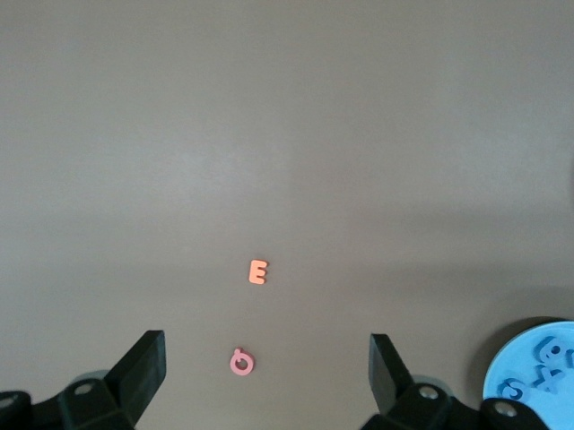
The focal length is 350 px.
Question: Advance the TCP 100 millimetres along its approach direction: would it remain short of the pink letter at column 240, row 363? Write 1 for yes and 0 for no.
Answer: 1

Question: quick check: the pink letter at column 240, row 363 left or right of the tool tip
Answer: Left

